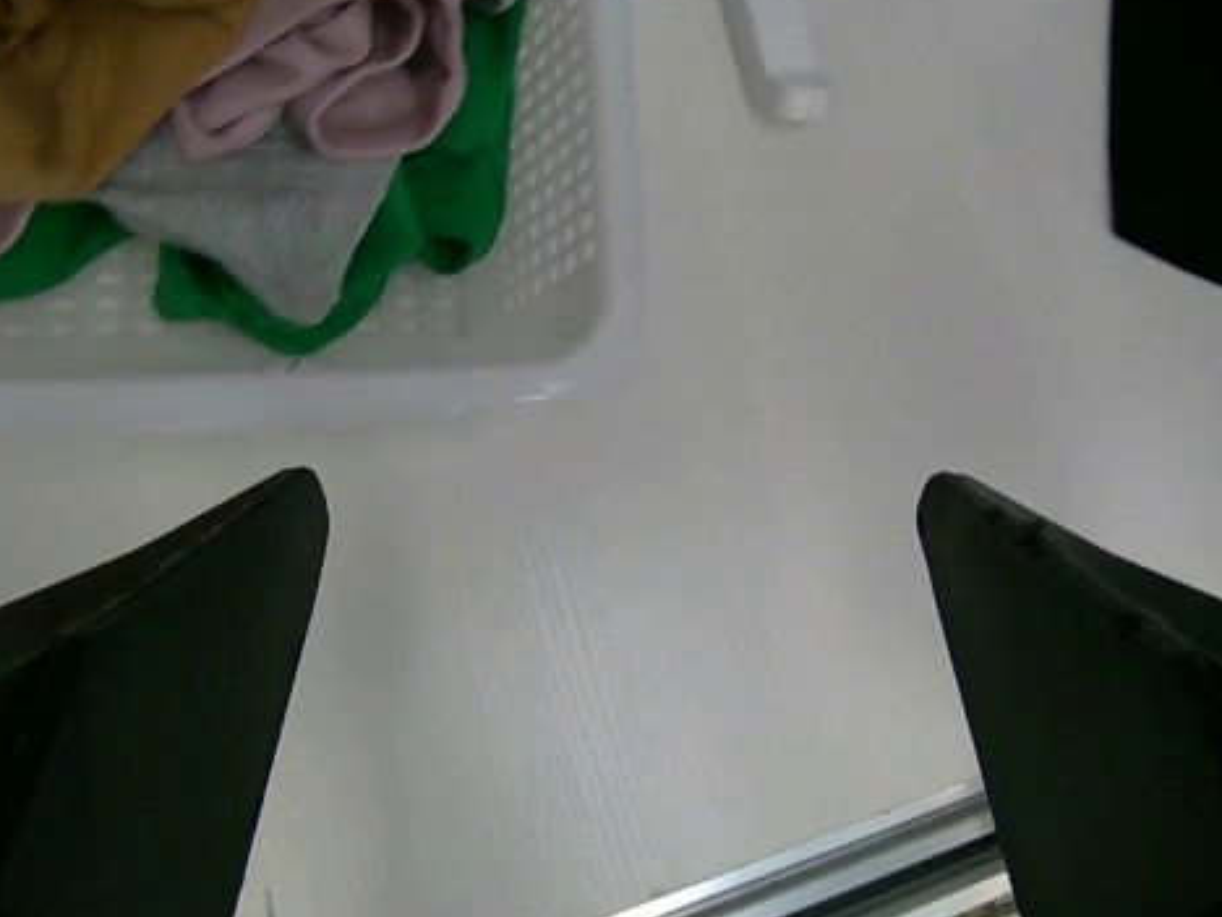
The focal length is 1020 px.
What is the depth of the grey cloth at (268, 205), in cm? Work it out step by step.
Physical size ≈ 7.4 cm
Edges: (139, 147), (355, 245)
Size in the image = √((355 − 139)² + (245 − 147)²) = 237 px
Depth = focal length × physical size ÷ size in the image = 1020 × 7.4 ÷ 237 = 31.8 cm
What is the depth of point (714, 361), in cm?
44.5
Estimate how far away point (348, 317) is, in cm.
38.3
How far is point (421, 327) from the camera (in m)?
0.411
